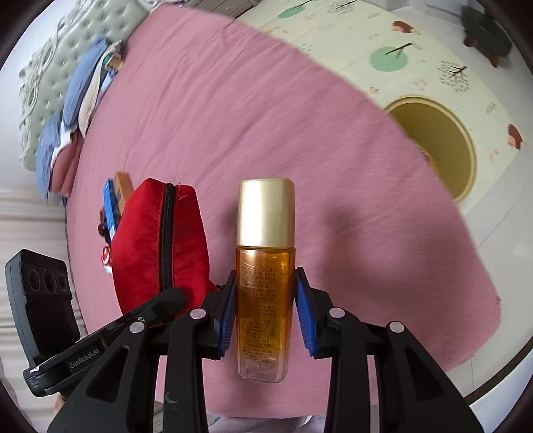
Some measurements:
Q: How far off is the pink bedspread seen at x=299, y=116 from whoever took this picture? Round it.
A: Maybe 21 centimetres.
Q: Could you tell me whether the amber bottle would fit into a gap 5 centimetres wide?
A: yep
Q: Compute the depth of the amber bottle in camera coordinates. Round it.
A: Somewhere near 11 centimetres.
